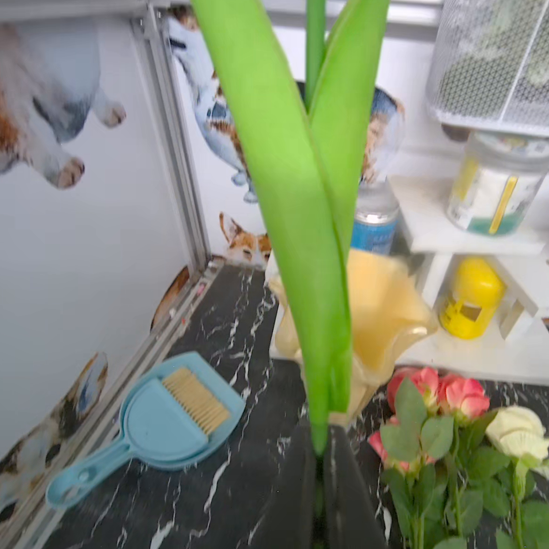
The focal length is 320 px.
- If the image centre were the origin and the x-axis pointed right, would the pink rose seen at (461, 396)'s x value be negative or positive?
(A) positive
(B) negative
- A
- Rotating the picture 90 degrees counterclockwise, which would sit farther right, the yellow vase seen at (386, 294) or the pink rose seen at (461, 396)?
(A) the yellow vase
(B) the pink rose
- B
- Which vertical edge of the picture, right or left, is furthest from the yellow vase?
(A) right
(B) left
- B
